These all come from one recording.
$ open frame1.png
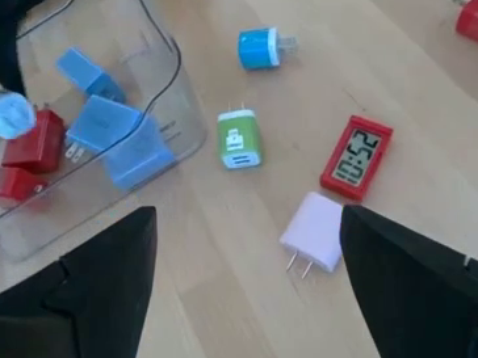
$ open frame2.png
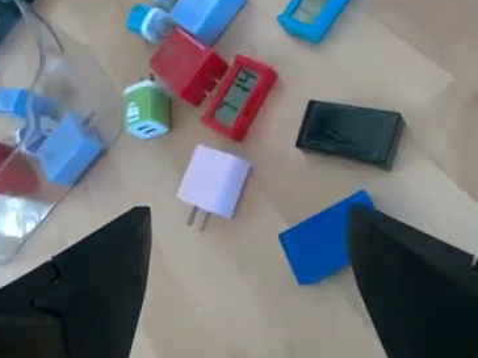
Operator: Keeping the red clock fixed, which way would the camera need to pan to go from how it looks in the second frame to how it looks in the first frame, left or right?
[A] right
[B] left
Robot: [B]
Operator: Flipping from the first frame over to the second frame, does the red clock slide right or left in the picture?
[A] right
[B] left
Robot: [B]
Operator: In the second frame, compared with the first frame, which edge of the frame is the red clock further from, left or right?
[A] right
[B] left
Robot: [A]
